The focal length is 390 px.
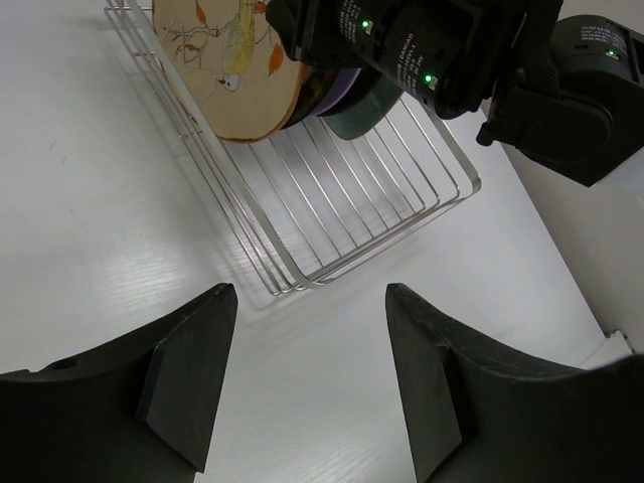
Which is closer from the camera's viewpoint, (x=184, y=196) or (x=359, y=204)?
(x=184, y=196)

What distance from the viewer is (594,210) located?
726mm

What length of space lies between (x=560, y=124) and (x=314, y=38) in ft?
0.54

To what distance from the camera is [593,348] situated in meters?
0.67

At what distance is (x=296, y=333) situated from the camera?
0.41m

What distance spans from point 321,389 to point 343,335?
65 mm

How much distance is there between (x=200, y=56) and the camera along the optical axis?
37.6 cm

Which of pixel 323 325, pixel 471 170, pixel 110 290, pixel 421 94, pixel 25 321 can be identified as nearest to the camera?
pixel 421 94

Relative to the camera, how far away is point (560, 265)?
72.5cm

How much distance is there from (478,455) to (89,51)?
50.8 cm

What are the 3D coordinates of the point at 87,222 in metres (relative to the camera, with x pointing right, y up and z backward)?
(-0.215, 0.022, -0.352)

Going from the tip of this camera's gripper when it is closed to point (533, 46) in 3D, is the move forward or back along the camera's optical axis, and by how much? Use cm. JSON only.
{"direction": "forward", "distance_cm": 3.7}

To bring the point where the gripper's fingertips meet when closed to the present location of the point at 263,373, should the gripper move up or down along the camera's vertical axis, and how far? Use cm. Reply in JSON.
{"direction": "down", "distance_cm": 10.6}

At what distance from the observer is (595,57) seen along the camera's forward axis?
189mm

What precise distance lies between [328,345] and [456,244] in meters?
0.28

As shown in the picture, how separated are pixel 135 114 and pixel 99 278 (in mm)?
184

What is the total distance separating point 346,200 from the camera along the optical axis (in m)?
0.52

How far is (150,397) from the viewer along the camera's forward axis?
7.7 cm

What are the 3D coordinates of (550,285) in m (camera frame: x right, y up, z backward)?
(0.395, -0.066, -0.683)

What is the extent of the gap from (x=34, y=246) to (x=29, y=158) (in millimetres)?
84

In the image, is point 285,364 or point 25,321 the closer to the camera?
point 25,321

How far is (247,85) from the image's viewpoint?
0.35 meters

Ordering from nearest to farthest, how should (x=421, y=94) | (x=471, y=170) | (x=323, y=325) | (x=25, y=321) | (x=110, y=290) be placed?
(x=421, y=94)
(x=25, y=321)
(x=110, y=290)
(x=323, y=325)
(x=471, y=170)

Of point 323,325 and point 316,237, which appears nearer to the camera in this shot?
point 323,325

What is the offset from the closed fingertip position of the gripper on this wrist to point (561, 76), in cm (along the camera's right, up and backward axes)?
(12.1, 9.9, -4.0)

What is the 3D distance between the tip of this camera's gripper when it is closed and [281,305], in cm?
27.4

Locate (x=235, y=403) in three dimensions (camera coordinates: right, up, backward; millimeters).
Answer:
(-81, -142, -358)
